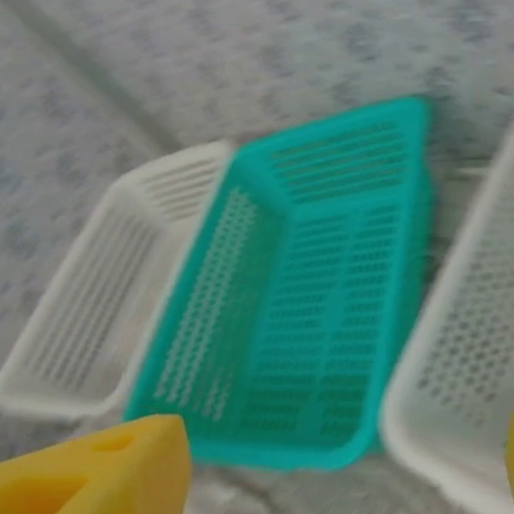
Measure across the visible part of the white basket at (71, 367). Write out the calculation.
Real size ≈ 35.8 cm
Opposite edges: (43, 417), (194, 147)
Size in the image = √((194 - 43)² + (417 - 147)²) = 309 px
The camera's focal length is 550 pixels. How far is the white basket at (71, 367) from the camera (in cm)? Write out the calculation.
Distance from the camera = focal length × real size / size in the image = 550 × 35.8 / 309 = 63.7 cm
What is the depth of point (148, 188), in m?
0.799
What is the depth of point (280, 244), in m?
0.673
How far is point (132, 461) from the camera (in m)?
0.074
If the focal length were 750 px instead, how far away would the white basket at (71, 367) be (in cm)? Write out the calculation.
Distance from the camera = focal length × real size / size in the image = 750 × 35.8 / 309 = 86.9 cm
